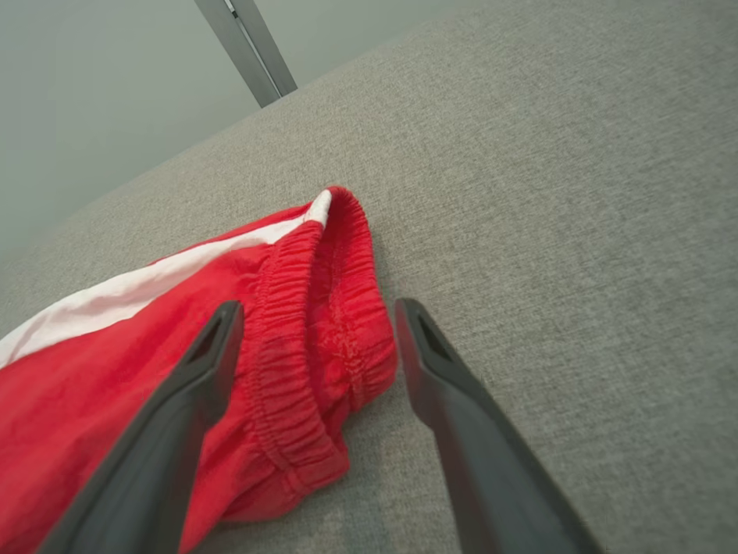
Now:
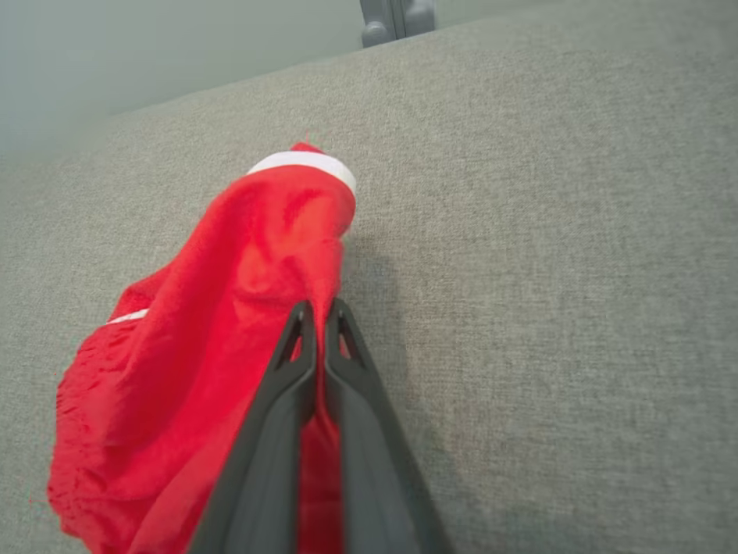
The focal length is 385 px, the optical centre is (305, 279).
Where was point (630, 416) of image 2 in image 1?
[452, 246]
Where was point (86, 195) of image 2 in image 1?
[32, 274]
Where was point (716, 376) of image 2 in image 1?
[505, 199]
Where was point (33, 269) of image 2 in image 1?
out of view
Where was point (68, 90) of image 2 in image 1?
[22, 225]
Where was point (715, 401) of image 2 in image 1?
[508, 214]
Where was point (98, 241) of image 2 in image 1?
[42, 300]
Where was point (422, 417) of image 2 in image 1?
hidden
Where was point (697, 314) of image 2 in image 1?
[483, 170]
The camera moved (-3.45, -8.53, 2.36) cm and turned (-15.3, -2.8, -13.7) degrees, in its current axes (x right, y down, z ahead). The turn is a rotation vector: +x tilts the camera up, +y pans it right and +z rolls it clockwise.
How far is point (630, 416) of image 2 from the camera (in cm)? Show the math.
Match in image 1: (452, 246)
Lens distortion: too large to triangulate
Estimated depth ≈ 12.6 cm
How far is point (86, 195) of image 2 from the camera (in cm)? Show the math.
Match in image 1: (32, 274)
Lens distortion: small
Corrected for the turn = (32, 274) rotated by (15.3, 2.8, 13.7) degrees = (65, 105)
Parallax in y = 105 − 195 = -90 px
Pixels from centre = 105 − 279 = -174 px
Depth = (focal length × move down − pixels from centre × move ahead) ÷ parallax = (385 × (-8.53) − (-174) × 2.36) ÷ (-90) = (-3284.05 − (-410.64)) ÷ (-90) = -2873.41 ÷ (-90) = 31.9 cm
